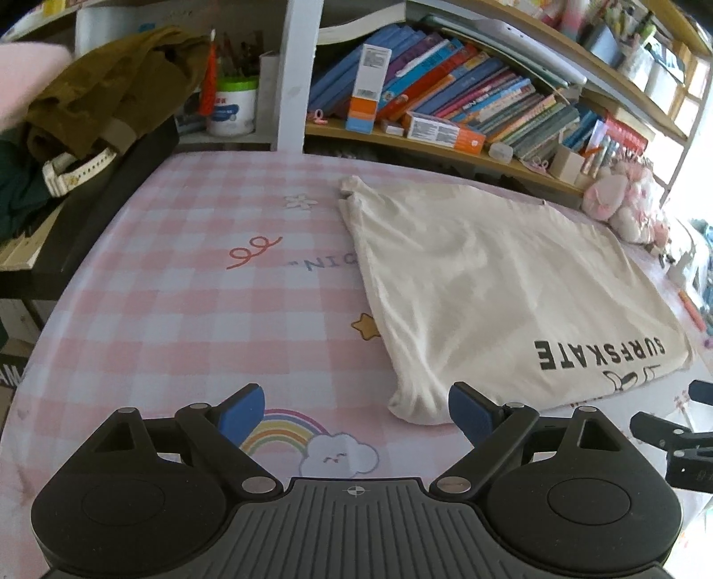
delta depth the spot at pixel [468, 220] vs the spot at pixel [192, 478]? About 33.6 centimetres.
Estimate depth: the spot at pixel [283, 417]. About 18.2 centimetres.
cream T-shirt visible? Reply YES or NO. YES.
